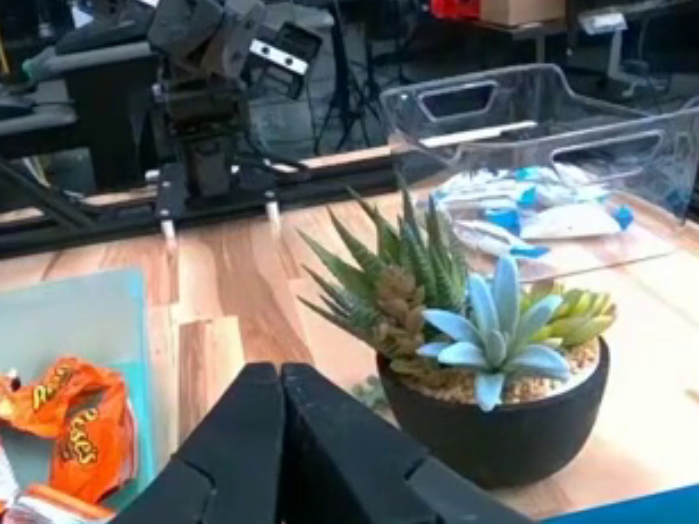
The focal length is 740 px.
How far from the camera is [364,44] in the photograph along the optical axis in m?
3.851

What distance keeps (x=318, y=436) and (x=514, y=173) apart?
21.96 inches

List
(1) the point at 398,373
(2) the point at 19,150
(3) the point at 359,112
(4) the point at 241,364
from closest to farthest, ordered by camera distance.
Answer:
(1) the point at 398,373
(4) the point at 241,364
(2) the point at 19,150
(3) the point at 359,112

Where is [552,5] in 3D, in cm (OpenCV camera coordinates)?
(62.9, -81.8, 249.9)

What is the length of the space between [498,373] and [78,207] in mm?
559

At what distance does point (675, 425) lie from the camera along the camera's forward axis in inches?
15.44

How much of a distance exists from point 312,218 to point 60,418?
0.371 metres

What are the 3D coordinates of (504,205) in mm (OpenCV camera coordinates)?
(120, -45, 622)

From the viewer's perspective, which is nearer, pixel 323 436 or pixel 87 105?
pixel 323 436

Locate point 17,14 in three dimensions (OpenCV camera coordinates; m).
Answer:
(-1.597, -1.199, 3.332)

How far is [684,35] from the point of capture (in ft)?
10.626

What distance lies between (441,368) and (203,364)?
0.686 feet

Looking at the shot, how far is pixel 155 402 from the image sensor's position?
0.442 metres

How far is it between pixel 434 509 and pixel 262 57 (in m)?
0.537

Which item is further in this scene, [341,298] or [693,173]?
[693,173]

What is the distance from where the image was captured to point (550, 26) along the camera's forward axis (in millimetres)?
2489

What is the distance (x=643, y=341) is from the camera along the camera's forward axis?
18.37 inches

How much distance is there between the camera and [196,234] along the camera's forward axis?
28.10 inches

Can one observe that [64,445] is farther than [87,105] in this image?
No

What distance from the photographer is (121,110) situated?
1140 millimetres

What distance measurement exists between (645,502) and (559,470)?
4.68 inches

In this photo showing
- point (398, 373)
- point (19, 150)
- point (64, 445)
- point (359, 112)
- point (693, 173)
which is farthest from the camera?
point (359, 112)

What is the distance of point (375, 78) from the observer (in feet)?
12.857
